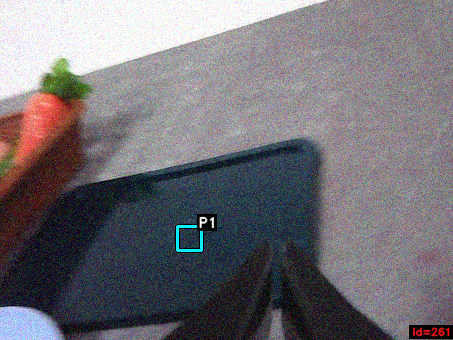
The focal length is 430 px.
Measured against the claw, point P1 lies left.
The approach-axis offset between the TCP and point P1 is 7 inches.
